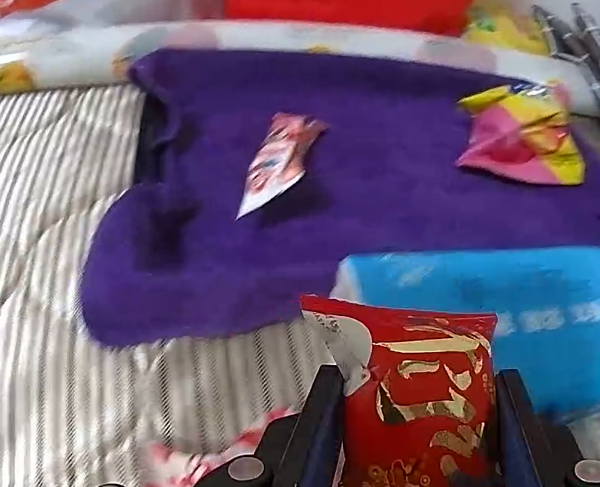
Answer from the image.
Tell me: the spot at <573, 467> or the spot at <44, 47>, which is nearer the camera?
Measured from the camera, the closer of the spot at <573, 467> and the spot at <44, 47> is the spot at <573, 467>.
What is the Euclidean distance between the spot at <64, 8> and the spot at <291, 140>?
The segment joining the spot at <64, 8> and the spot at <291, 140> has a length of 22.3 centimetres.
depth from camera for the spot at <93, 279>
Measured from the camera, the spot at <93, 279> is 19.9 centimetres away.
